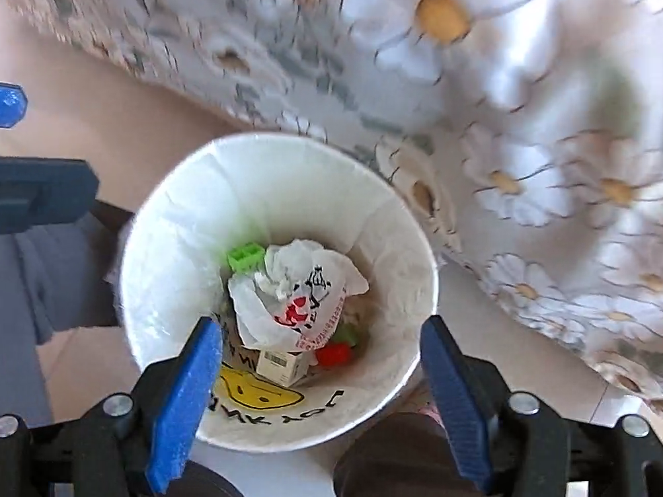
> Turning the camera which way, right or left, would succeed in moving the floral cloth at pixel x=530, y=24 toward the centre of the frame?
Right.
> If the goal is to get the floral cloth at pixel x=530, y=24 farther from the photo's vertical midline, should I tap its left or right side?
Left.
